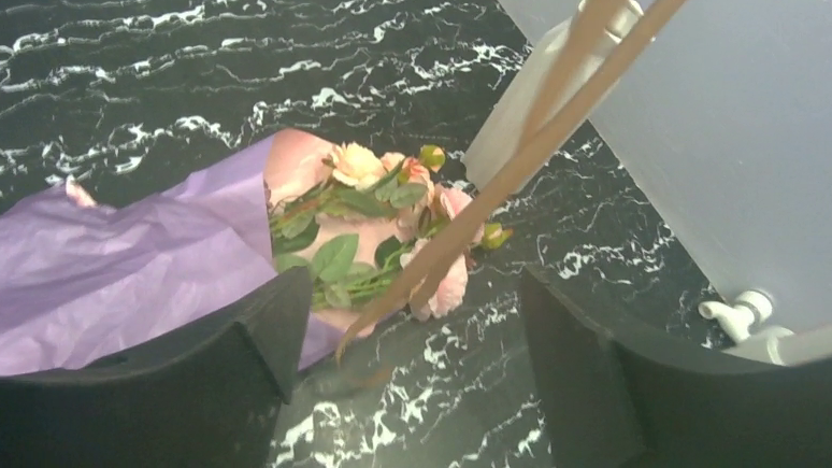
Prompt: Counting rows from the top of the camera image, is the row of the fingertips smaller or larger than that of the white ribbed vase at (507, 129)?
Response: larger

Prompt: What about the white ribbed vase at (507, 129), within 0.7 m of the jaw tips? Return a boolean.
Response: true

